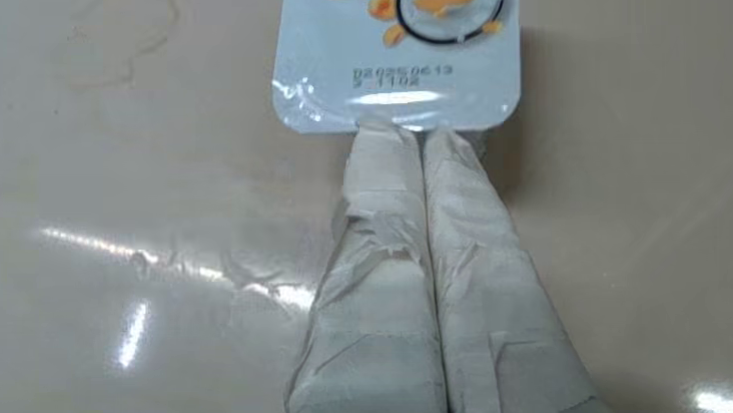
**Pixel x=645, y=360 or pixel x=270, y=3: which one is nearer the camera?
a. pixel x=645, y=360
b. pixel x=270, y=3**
a

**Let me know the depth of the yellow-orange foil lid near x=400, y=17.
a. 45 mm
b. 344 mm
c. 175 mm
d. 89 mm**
c

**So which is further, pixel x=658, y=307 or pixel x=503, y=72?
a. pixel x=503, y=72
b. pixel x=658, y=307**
b

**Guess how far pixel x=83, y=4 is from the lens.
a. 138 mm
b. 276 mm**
b

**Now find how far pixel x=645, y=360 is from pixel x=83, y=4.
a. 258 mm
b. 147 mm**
a

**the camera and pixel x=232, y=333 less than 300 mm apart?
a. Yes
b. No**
a

